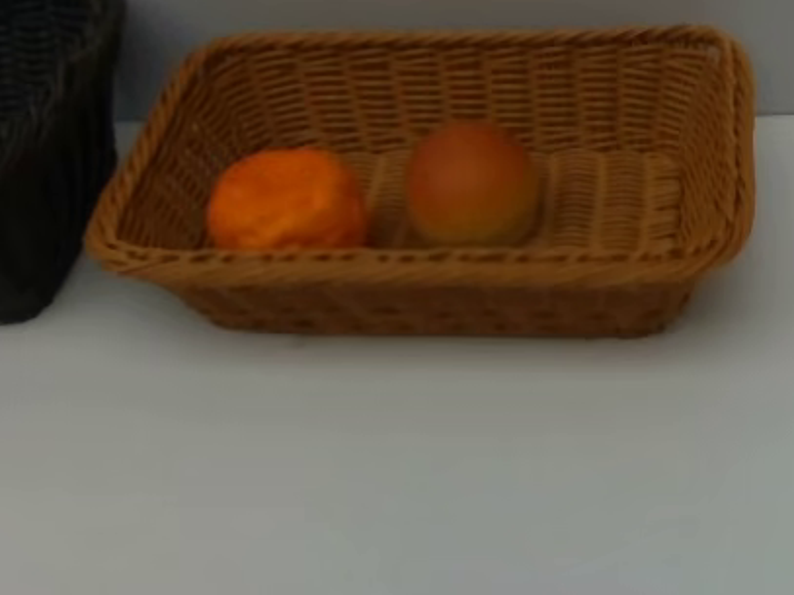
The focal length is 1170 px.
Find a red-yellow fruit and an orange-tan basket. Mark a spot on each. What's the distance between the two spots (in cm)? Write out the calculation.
Red-yellow fruit: at (473, 182), depth ~ 55.5 cm
Orange-tan basket: at (420, 309), depth ~ 53.6 cm
Difference in the image plane ~ 6.6 cm
Depth difference = 55.5 - 53.6 = 1.9 cm
Distance = sqrt(difference in the image plane**2 + depth difference**2) = sqrt(6.6**2 + 1.9**2) = 6.9 cm
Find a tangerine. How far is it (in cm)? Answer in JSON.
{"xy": [285, 201], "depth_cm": 53.2}
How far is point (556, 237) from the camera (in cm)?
59.7
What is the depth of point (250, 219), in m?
0.530
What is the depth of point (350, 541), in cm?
48.4
